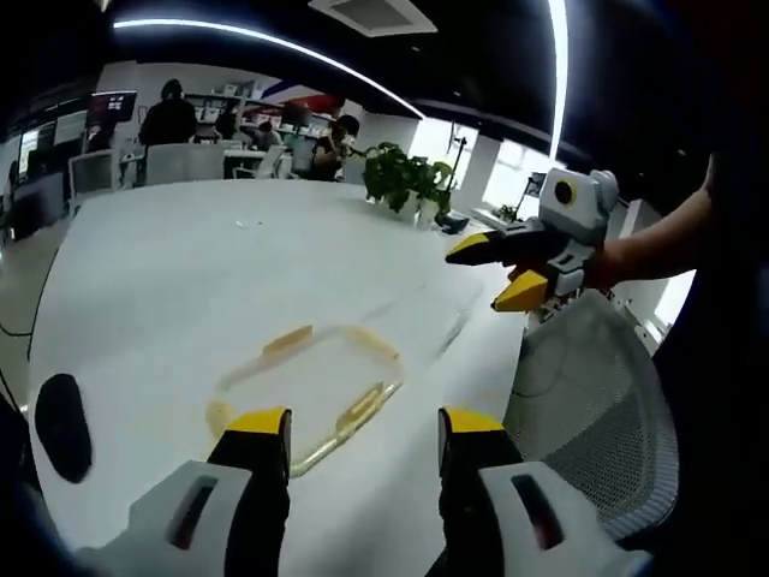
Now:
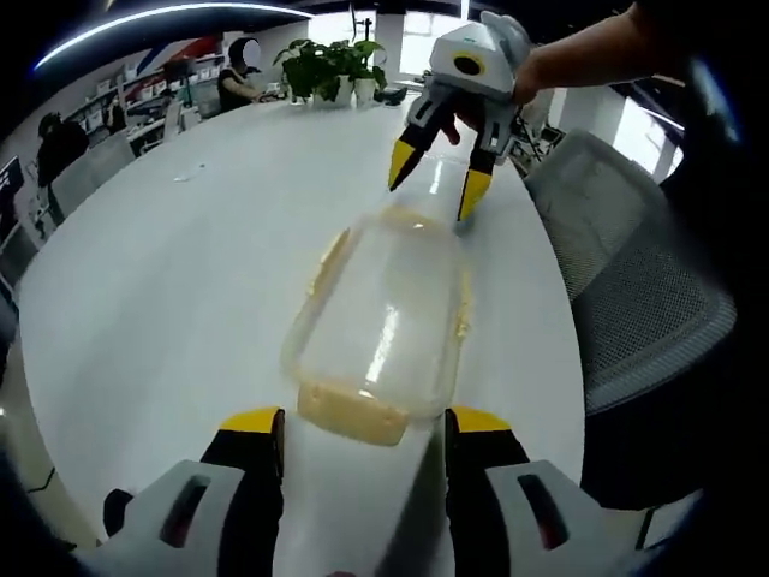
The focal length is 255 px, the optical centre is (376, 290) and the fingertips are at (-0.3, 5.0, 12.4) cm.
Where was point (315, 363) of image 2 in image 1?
[235, 400]
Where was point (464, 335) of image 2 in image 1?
[335, 443]
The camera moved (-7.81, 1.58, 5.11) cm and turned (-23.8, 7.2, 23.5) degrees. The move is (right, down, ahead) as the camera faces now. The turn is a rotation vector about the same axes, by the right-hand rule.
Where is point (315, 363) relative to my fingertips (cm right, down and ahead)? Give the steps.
Same point in image 1: (235, 400)
Lens distortion: too large to triangulate
Depth by eye ≈ 15.5 cm
Right of the camera ≈ -3.9 cm
Down from the camera ≈ 4.7 cm
Offset = (right, down, depth) - fingertips = (-3.9, 4.7, 15.5) - (-0.3, 5.0, 12.4) = (-3.6, -0.3, 3.1) cm
Between the fingers? no
